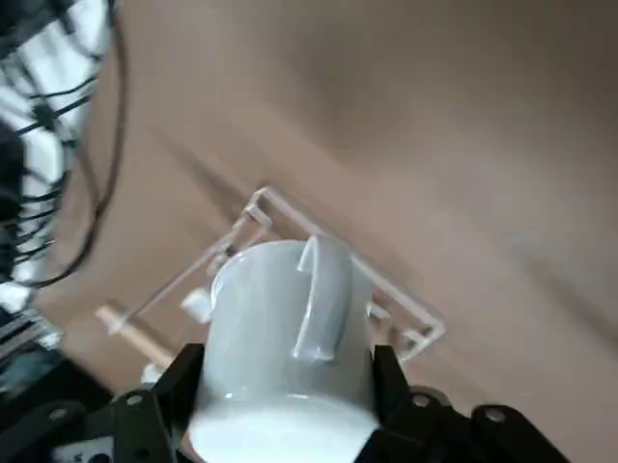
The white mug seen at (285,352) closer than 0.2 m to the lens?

yes

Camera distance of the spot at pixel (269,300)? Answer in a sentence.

The spot at pixel (269,300) sits 0.131 m from the camera.

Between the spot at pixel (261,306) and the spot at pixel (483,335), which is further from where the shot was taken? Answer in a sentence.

Between the spot at pixel (483,335) and the spot at pixel (261,306), the greater distance from the camera belongs to the spot at pixel (483,335).

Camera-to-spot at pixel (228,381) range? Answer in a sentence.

The scene depth at the spot at pixel (228,381) is 0.113 m.

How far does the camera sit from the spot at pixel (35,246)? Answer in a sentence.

Relative to the camera, the spot at pixel (35,246) sits at a depth of 0.505 m.

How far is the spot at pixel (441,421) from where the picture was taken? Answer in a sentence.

The z-distance from the camera to the spot at pixel (441,421) is 0.095 m.

